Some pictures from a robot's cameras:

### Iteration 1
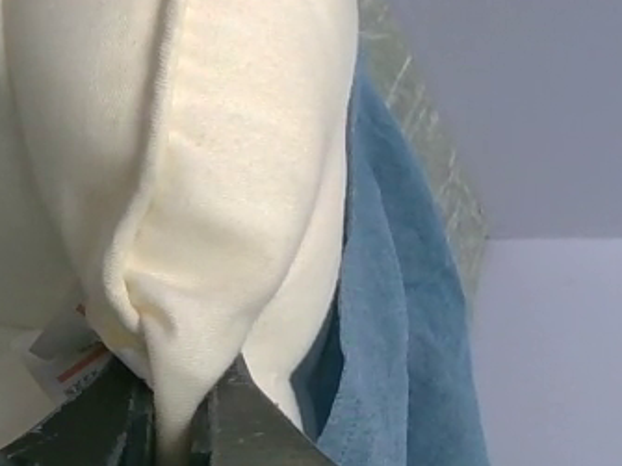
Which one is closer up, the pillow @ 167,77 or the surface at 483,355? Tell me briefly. Going with the pillow @ 167,77.
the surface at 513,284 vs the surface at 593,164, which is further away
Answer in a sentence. I'd go with the surface at 513,284.
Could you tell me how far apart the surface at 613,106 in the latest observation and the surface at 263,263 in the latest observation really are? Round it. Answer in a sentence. The distance is about 28 in.
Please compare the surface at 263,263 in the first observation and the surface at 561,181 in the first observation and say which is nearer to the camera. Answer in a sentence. The surface at 263,263 in the first observation is nearer the lens.

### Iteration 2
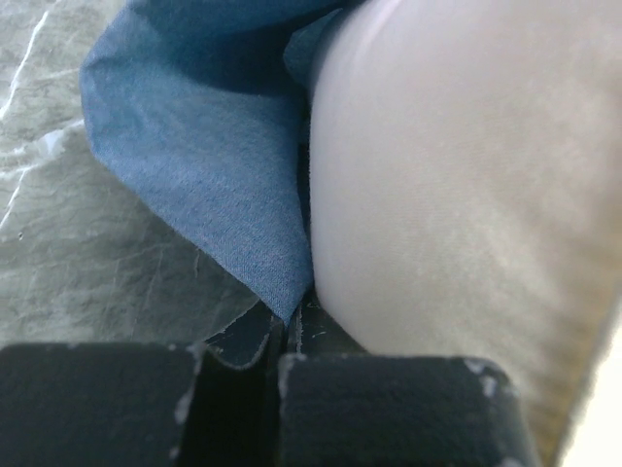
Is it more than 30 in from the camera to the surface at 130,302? nope
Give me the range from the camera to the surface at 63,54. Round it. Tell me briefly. 9 in or so.
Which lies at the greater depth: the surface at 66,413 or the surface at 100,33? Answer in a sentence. I think the surface at 100,33.
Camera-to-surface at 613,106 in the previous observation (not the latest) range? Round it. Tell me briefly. Roughly 29 in from the viewpoint.
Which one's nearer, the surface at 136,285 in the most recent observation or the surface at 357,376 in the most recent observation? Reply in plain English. The surface at 357,376 in the most recent observation, it seems.
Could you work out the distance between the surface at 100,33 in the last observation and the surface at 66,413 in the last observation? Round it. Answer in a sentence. They're about 11 in apart.
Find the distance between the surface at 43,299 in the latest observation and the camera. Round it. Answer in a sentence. I'd estimate 9 in.
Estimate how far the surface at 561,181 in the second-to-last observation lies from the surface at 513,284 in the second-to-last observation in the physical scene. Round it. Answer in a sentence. They're about 6 in apart.
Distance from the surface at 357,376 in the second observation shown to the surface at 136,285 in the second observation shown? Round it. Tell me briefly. Straight line: 11 in.
